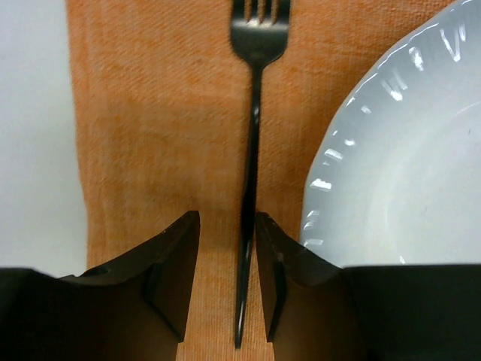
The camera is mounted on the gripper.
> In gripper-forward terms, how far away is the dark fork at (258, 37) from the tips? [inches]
About 2.1 inches.
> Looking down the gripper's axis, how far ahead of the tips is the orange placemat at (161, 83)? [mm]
47 millimeters more.
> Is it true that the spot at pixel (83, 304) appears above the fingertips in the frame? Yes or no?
No.
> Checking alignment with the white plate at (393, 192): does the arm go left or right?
Right, judging by the image.
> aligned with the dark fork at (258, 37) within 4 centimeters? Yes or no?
no
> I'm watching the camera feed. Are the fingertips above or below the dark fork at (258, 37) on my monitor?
In the picture, the fingertips are below the dark fork at (258, 37).
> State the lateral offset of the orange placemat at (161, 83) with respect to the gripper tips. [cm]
Maybe 3.4 centimeters to the left.
